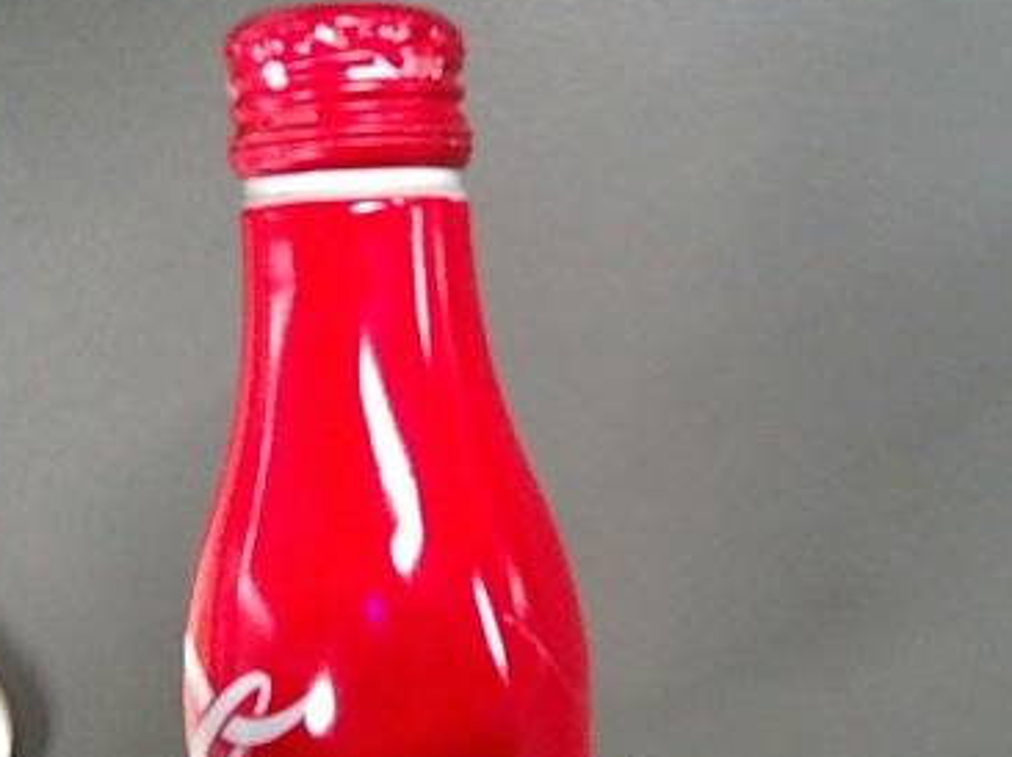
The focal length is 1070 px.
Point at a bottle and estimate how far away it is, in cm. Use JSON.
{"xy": [382, 645], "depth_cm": 11.4}
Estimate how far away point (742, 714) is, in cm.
35.8
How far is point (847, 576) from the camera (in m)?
0.350
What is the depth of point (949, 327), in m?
0.336
